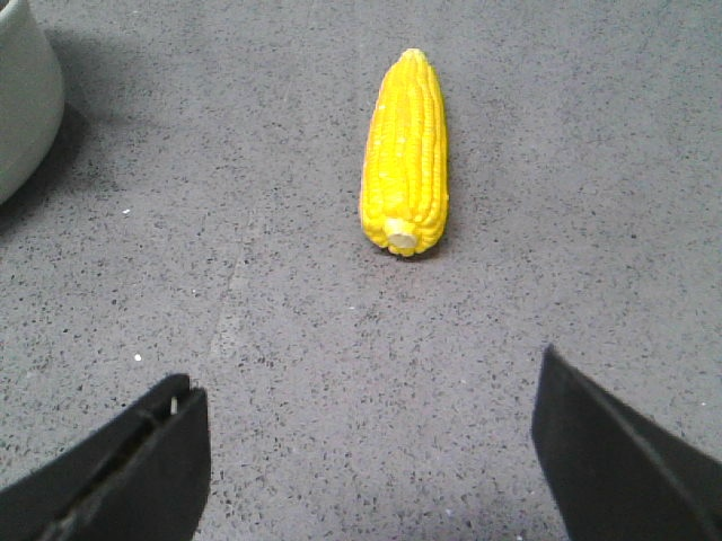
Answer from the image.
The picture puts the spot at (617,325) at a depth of 305 mm.
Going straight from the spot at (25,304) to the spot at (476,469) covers 259 mm.
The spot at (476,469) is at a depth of 260 mm.
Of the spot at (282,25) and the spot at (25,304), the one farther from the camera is the spot at (282,25).
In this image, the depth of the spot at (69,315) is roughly 312 mm.
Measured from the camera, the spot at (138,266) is 331 mm away.
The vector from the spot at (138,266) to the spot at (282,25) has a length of 266 mm.
